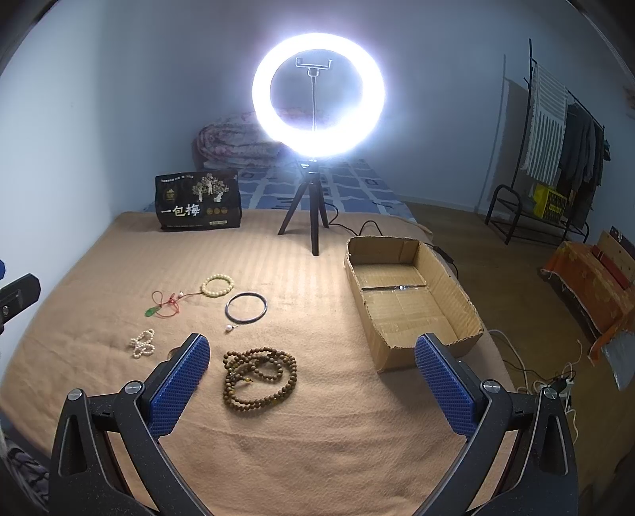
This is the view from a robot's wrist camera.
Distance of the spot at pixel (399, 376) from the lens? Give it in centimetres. 29.2 centimetres
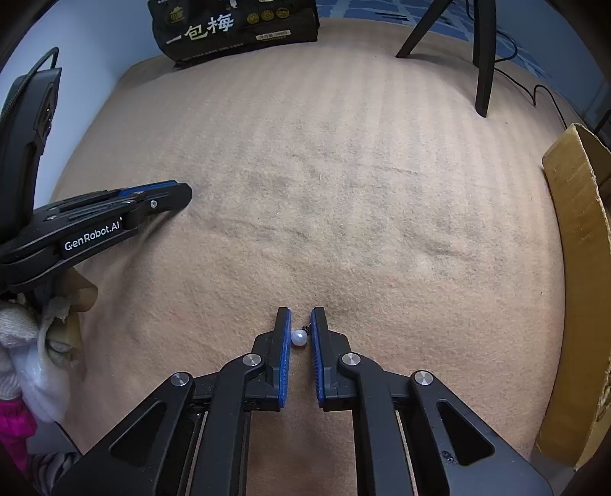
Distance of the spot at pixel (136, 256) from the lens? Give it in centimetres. 15.5 centimetres
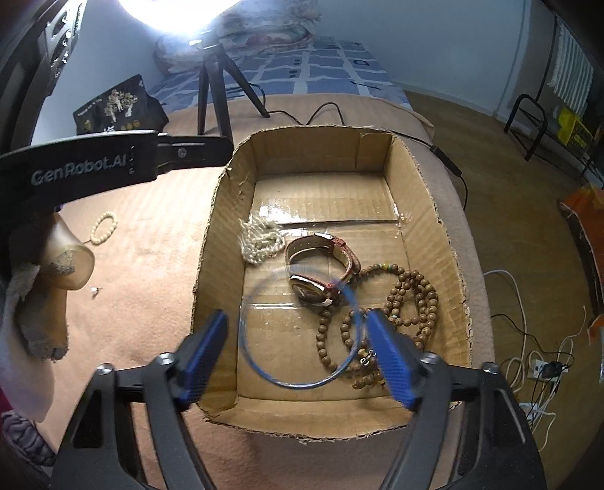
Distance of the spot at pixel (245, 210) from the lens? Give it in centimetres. 22.8 centimetres
